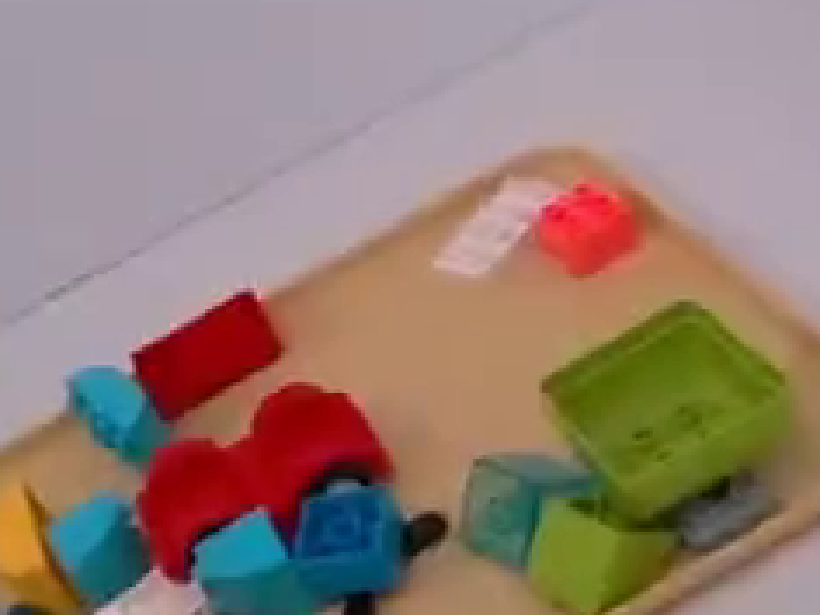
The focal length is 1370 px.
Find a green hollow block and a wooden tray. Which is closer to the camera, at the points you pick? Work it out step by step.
Green hollow block: at (588, 561), depth ≈ 42.7 cm
Wooden tray: at (443, 356), depth ≈ 57.1 cm
Comparison: 42.7 < 57.1
Closer to the camera: green hollow block
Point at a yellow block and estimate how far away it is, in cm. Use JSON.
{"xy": [19, 519], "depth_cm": 55.2}
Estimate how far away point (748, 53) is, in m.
0.66
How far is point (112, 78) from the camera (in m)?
0.71
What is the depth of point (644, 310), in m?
0.54
